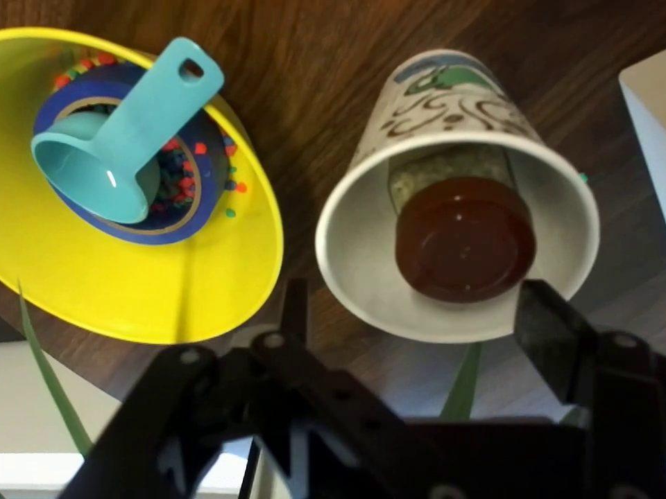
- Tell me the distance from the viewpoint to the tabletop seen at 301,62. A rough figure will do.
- 0.25 m
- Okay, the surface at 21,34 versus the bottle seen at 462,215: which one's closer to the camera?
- the bottle seen at 462,215
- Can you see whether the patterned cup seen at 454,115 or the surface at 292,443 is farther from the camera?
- the patterned cup seen at 454,115
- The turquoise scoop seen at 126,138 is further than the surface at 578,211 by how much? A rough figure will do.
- 0.06 m
